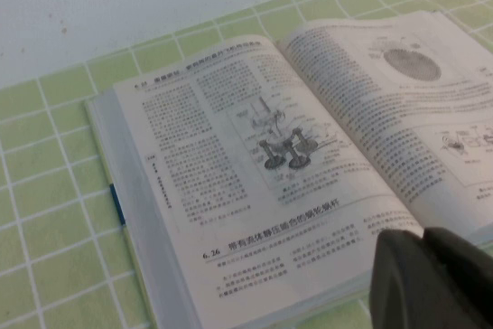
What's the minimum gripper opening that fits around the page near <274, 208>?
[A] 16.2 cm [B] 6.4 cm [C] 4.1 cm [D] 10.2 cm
[A] 16.2 cm
